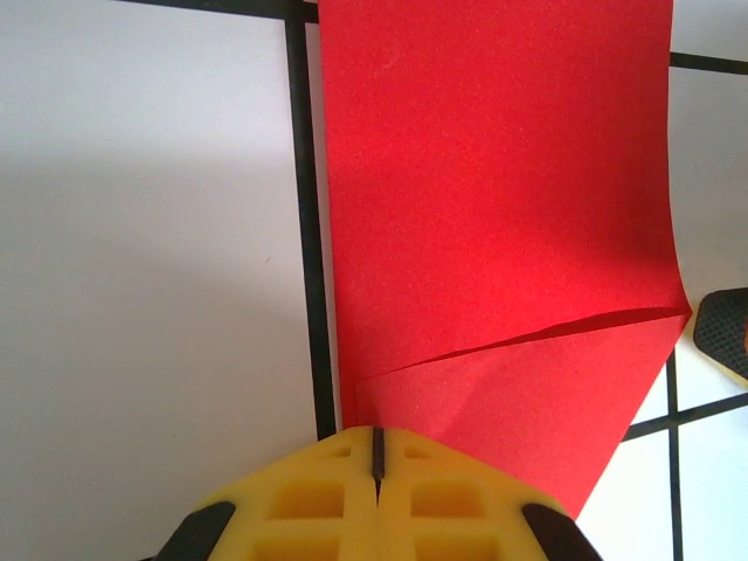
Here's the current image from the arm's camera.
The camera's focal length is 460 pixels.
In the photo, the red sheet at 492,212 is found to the right of the gripper.
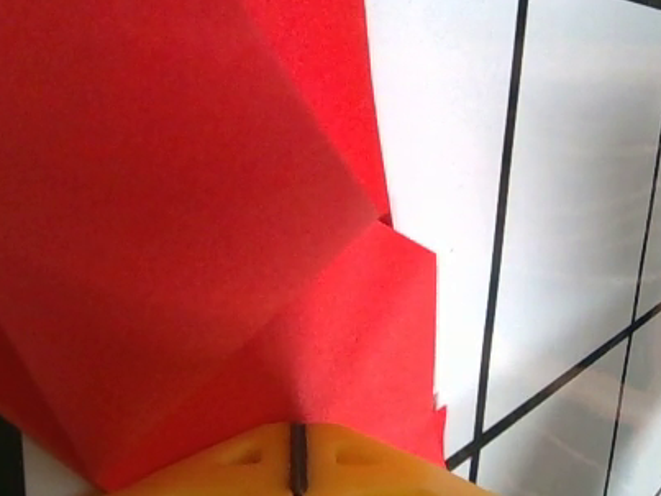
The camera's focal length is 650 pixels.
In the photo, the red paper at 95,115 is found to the left of the gripper.
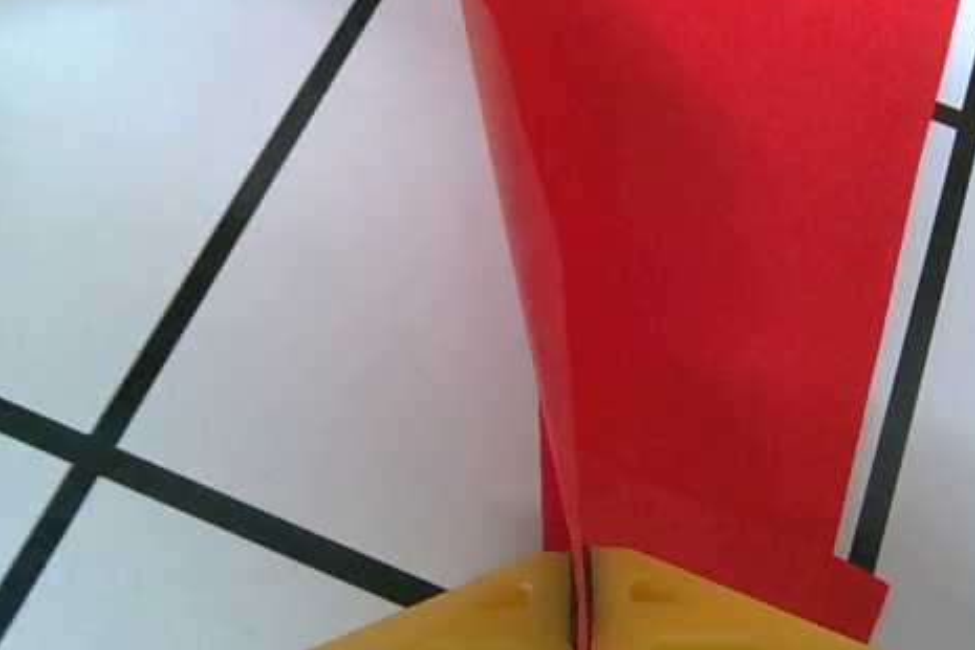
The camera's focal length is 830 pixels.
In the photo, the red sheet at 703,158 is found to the right of the gripper.
